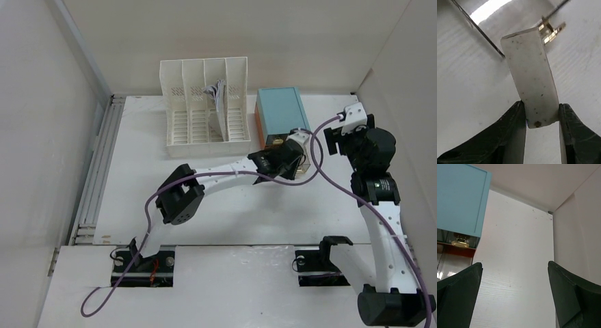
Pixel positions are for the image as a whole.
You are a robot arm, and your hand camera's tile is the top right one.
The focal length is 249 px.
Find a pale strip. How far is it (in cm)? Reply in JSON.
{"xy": [535, 74], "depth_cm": 12.9}
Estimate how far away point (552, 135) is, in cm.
24.9
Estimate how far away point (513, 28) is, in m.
0.24
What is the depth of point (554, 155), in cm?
25.0
